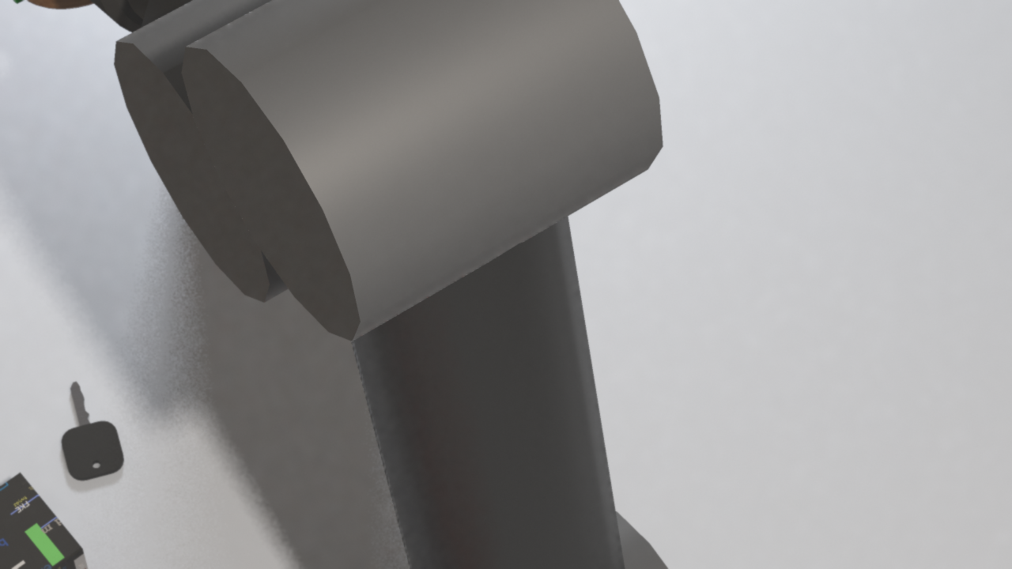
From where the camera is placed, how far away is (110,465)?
1.417 metres

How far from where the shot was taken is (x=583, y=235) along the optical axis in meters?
1.487

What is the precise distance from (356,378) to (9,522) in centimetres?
18.7

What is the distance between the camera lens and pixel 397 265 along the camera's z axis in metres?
0.914

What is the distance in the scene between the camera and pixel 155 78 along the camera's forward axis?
103.4cm

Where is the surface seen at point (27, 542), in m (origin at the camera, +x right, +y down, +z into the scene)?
(-0.223, 0.120, 1.366)

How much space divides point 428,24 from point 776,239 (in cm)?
60.3

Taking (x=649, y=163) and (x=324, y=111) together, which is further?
(x=649, y=163)

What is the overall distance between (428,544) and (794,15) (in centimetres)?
55.2

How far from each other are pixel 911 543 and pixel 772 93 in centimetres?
25.8

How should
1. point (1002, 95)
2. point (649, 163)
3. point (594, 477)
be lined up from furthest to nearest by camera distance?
point (1002, 95)
point (594, 477)
point (649, 163)

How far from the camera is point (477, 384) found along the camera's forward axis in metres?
1.003

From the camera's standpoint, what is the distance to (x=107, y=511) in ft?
4.625

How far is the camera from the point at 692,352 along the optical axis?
1.458 m

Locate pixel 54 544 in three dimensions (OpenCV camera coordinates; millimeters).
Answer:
(-210, 121, 1366)

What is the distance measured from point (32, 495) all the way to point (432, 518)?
363 mm

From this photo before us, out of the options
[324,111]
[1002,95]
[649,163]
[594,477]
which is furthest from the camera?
[1002,95]

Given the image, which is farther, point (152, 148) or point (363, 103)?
point (152, 148)

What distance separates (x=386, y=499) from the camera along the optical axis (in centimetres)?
141.7

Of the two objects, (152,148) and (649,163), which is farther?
(152,148)

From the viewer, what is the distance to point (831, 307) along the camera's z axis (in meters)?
1.472

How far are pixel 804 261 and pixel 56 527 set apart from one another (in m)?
0.398

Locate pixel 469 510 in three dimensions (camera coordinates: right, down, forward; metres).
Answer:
(-0.013, 0.082, 1.057)
